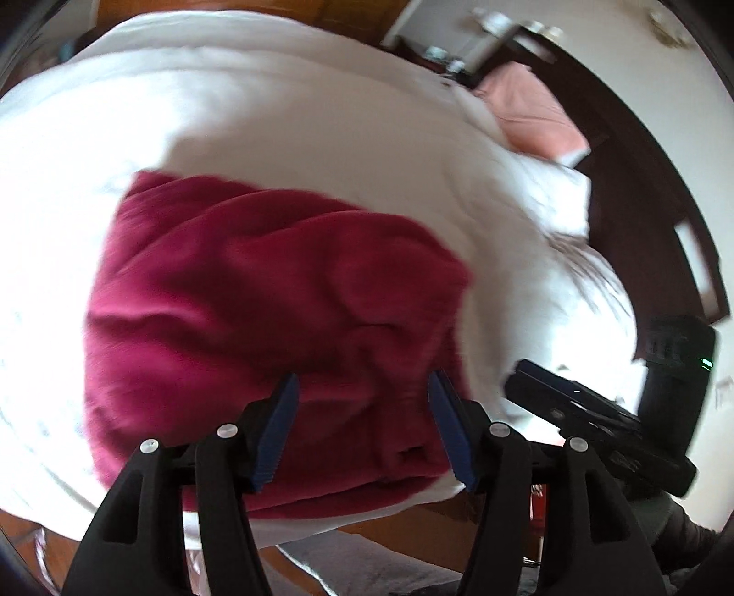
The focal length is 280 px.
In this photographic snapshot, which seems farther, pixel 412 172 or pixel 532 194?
pixel 532 194

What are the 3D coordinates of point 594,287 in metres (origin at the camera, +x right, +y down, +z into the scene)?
(0.544, -0.039, 0.510)

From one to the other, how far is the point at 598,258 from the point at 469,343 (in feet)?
2.053

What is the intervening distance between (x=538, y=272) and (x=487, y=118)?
108.1 cm

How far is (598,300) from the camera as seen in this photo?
498 mm

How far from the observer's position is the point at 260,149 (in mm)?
290

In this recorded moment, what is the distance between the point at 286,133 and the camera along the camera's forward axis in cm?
31.5

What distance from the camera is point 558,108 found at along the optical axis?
0.805 metres

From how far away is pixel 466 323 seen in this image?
0.368 m

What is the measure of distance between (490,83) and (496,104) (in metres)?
0.176

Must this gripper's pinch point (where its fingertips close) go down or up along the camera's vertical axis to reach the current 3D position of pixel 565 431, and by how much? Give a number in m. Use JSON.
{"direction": "down", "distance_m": 0.060}

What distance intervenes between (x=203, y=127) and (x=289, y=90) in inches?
6.44

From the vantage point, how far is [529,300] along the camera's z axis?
400 millimetres

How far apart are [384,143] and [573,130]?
1032mm

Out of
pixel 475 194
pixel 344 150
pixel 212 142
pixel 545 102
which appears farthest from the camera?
pixel 545 102

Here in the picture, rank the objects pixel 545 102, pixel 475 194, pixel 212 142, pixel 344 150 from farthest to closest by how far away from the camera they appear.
pixel 545 102 > pixel 475 194 > pixel 344 150 > pixel 212 142

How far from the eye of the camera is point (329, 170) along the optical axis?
33.4 cm

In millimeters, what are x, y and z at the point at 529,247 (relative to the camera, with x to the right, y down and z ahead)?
(288, -99, 432)

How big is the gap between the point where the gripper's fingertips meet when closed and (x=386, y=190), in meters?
0.314

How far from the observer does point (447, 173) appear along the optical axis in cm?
46.2

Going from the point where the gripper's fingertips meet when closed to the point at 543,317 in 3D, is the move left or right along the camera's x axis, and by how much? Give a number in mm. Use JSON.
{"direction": "right", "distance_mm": 288}

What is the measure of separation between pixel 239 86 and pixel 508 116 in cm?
127.9

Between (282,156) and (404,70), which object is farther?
(404,70)

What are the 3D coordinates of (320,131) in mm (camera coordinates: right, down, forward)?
(-63, -243, 346)

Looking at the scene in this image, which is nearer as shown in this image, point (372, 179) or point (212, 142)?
point (212, 142)

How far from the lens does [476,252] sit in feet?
1.408

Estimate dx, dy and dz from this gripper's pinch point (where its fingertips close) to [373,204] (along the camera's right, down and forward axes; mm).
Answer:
(10, -164, 223)
